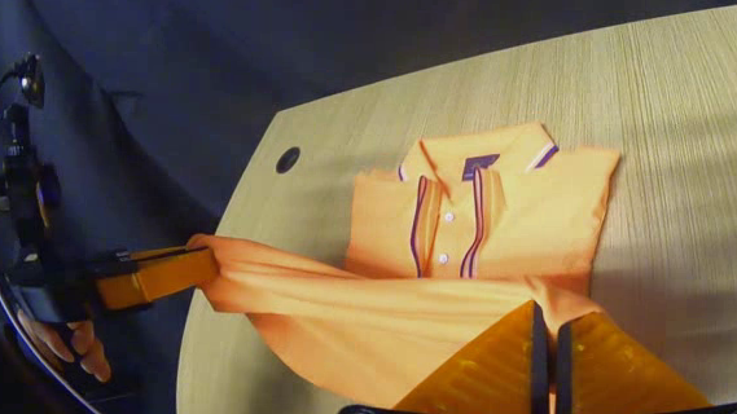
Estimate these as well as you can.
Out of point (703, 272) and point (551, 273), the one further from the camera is point (551, 273).
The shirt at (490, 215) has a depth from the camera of 338 mm.
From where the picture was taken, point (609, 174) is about 281 mm away.
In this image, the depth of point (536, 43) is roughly 461 mm.
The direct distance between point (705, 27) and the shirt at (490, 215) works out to 339 mm.
